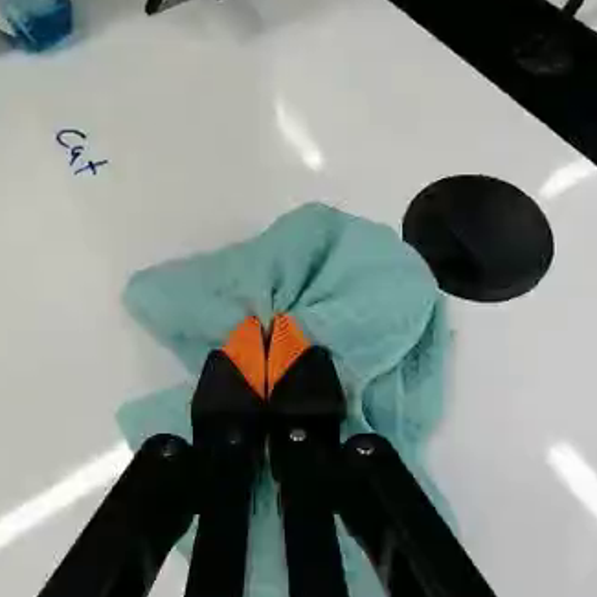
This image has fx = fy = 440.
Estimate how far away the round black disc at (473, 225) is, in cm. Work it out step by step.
Actual size ≈ 8.8 cm
Edge pixels: (438, 180), (525, 293)
Apparent size = √((525 − 438)² + (293 − 180)²) = 143 px
Distance = focal length × actual size ÷ apparent size = 440 × 8.8 ÷ 143 = 27.1 cm
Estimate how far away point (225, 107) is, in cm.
34.7
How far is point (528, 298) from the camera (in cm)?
25.4
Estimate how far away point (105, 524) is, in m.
0.10
